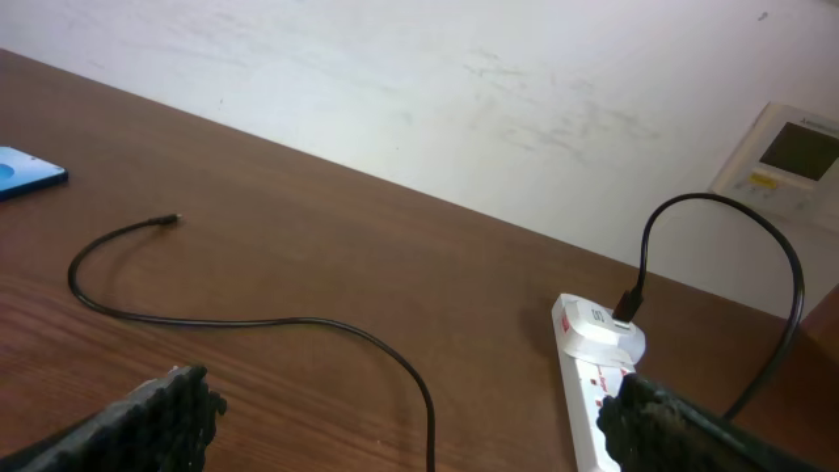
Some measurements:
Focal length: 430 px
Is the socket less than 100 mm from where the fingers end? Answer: no
